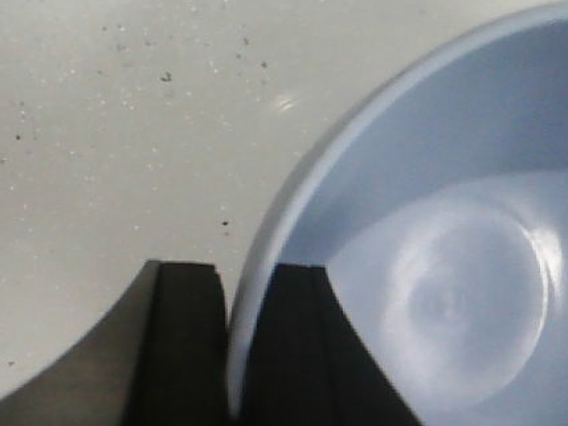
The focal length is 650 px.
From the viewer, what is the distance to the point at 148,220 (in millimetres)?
177

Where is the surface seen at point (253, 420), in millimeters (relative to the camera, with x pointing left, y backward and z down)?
(4, -79, 24)

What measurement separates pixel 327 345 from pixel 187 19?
0.109 meters

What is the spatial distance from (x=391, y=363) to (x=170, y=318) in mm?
87

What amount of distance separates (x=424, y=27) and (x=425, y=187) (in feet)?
0.162

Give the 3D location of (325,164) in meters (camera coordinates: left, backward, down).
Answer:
(-0.009, -0.150, -0.011)

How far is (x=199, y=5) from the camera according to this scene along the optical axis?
0.171 meters

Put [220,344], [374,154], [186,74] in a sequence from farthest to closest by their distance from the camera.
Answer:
[186,74] → [374,154] → [220,344]

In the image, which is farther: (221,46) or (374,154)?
(221,46)

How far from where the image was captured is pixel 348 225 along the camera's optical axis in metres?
0.159

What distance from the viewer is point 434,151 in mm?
154

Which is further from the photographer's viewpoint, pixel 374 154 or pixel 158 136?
pixel 158 136

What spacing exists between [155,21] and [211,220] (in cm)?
5.6

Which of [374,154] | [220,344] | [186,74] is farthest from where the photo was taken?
[186,74]

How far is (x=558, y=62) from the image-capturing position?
139mm

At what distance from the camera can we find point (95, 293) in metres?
0.178

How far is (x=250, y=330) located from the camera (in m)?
0.099

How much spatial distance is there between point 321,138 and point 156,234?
52 mm

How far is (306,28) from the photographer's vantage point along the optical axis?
0.576 feet

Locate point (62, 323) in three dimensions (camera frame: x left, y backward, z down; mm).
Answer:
(61, -177, 30)

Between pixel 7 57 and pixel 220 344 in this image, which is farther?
pixel 7 57

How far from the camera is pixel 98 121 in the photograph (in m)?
0.171

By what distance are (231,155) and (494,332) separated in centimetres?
8.2
